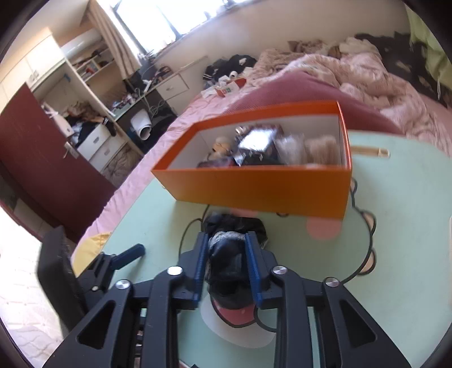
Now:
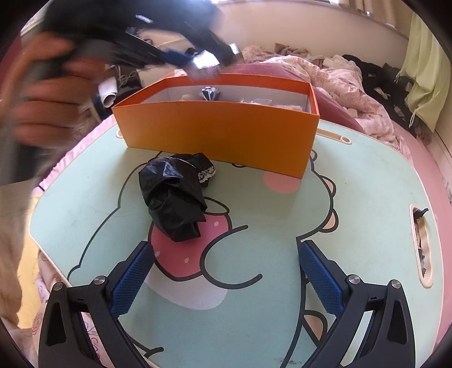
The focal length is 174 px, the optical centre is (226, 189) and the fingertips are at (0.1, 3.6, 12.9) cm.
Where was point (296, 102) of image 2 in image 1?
[328, 128]
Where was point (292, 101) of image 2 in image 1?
[323, 129]
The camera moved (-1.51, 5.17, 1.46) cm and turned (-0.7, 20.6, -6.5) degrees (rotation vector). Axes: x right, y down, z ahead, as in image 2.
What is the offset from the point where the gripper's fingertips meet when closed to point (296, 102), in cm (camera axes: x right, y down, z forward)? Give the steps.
In image 1: (328, 128)
Lens distortion: too large to triangulate
Estimated depth ≈ 22.3 cm
Right of the camera ≈ 10.6 cm
Down from the camera ≈ -13.2 cm
From the fingertips = (right, down, depth) − fingertips = (10.6, -13.2, 22.3) − (0.1, 3.6, 12.9) = (10.5, -16.8, 9.4) cm
If I closed now, would that point be between the fingertips? no
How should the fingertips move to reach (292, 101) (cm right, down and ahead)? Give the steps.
In image 1: (323, 129)
Lens distortion: too large to triangulate
Estimated depth ≈ 22.5 cm
Right of the camera ≈ 10.0 cm
Down from the camera ≈ -13.3 cm
From the fingertips = (right, down, depth) − fingertips = (10.0, -13.3, 22.5) − (0.1, 3.6, 12.9) = (9.9, -16.9, 9.6) cm
If I closed now, would that point be between the fingertips? no
